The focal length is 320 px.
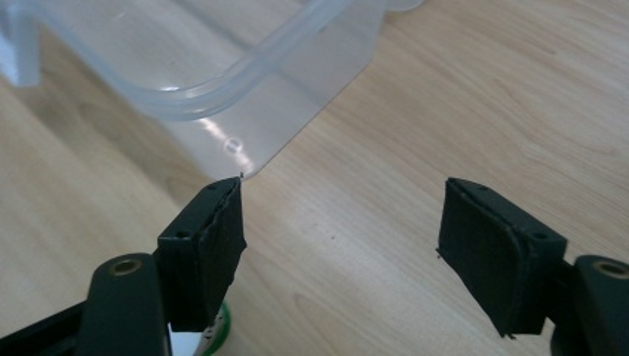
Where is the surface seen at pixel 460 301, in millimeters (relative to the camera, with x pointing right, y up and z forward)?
(89, -76, 195)

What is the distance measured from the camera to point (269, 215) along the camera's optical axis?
0.703 feet

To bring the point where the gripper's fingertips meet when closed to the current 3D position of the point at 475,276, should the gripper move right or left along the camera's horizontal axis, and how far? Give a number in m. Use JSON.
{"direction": "right", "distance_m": 0.033}

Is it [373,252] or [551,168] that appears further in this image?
[551,168]

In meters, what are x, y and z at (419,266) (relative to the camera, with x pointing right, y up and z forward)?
(0.066, -0.056, 0.203)

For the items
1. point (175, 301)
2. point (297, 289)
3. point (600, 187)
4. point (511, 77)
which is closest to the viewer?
point (175, 301)

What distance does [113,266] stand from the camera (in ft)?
0.217

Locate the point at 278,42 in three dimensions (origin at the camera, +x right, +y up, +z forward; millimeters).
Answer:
(-16, 60, 144)

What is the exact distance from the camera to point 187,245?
67 millimetres

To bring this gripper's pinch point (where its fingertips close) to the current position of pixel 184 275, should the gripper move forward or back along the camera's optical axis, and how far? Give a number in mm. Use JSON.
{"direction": "back", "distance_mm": 44}

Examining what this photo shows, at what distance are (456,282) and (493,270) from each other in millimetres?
138

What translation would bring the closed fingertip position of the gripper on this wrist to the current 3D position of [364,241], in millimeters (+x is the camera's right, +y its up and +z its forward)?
(24, -34, 96)

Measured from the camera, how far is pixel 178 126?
23.8 centimetres

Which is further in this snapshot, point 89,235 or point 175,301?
point 89,235

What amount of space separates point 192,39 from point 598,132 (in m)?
0.329

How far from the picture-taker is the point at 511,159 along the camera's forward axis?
0.762 ft

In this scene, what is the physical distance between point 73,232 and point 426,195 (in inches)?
9.27

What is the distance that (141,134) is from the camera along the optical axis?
236 mm

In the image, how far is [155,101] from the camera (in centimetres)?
13.1

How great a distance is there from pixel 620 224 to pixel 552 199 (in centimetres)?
4.4

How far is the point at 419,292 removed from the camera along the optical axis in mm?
197

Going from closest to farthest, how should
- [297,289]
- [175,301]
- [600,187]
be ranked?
[175,301], [297,289], [600,187]

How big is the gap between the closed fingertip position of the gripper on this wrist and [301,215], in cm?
10.5

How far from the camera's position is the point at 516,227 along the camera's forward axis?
0.070m

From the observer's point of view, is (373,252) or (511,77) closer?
(373,252)

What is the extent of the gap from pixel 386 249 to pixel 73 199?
0.212 meters

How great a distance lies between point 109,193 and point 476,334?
0.823 feet
